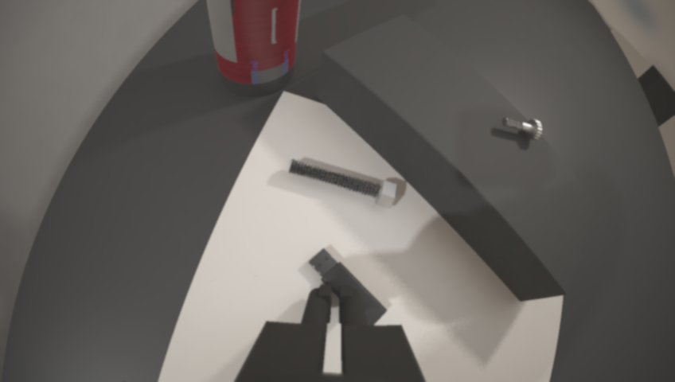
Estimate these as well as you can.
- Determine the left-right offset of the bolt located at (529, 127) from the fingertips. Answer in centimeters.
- right 13.0 cm
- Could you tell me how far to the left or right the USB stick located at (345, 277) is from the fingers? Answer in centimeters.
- right 0.5 cm
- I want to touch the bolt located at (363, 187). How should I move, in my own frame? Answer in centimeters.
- right 1.7 cm, up 6.0 cm and forward 2.7 cm
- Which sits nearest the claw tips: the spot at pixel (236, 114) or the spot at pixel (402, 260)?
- the spot at pixel (402, 260)
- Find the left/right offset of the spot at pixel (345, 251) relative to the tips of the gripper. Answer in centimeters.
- right 0.6 cm
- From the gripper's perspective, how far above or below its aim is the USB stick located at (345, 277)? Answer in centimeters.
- up 1.0 cm
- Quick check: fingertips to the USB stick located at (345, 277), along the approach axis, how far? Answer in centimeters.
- approx. 0.6 cm
